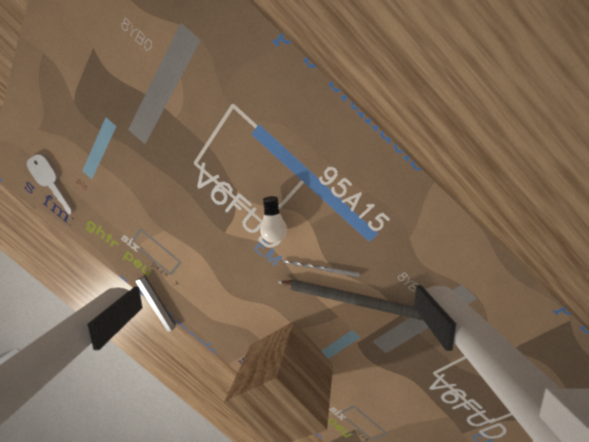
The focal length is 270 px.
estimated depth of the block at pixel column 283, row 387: 20.1cm
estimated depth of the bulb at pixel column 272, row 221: 20.1cm
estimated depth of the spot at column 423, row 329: 22.7cm
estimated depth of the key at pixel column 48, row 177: 24.8cm
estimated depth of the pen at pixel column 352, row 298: 22.1cm
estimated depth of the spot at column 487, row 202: 18.3cm
